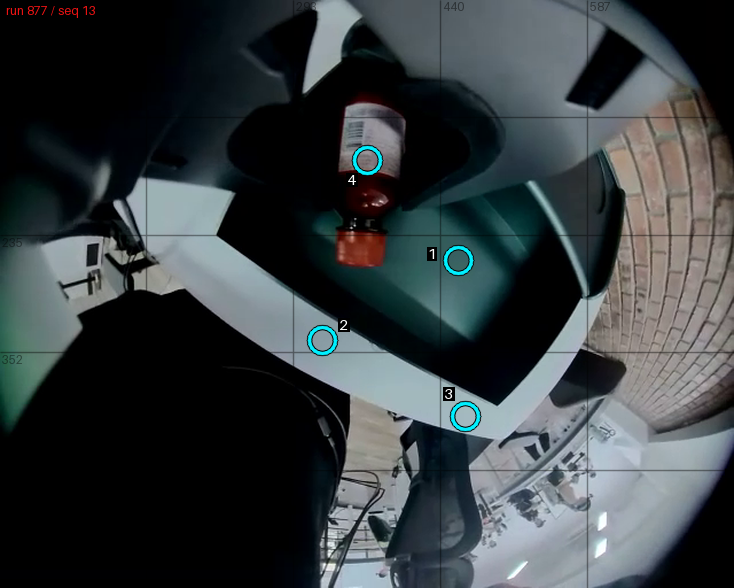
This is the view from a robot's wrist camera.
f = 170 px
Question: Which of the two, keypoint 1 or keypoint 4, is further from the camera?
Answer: keypoint 1

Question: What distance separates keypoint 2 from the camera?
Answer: 16.6 cm

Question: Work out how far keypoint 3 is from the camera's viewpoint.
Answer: 20.2 cm

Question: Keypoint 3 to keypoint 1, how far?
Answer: 22.4 cm

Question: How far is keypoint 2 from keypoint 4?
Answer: 15.2 cm

